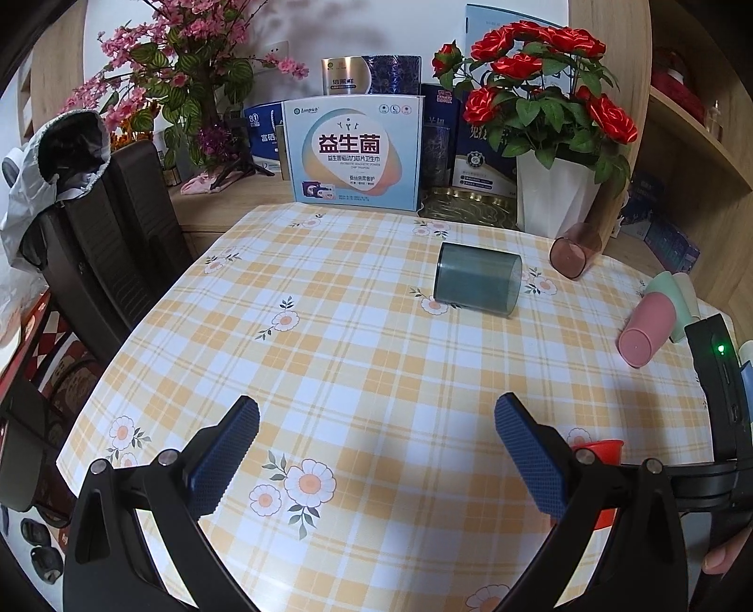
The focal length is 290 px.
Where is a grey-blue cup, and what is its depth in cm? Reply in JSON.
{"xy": [474, 277], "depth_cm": 28.7}
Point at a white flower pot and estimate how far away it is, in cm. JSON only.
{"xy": [555, 198], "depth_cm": 37.9}
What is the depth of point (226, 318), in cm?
31.2
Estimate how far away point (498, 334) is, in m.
0.297
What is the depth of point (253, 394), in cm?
24.5
